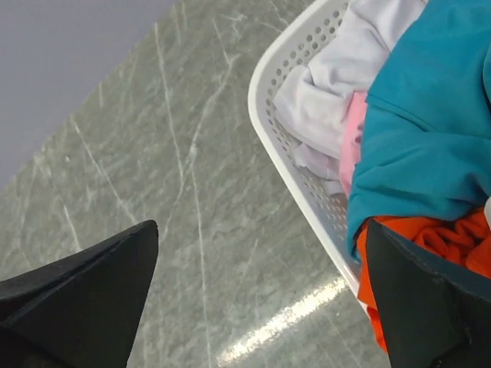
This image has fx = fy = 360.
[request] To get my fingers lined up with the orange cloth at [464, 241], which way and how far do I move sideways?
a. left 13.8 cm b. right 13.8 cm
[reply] b
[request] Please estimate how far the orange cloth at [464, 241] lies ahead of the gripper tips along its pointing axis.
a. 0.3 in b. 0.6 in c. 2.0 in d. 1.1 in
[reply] c
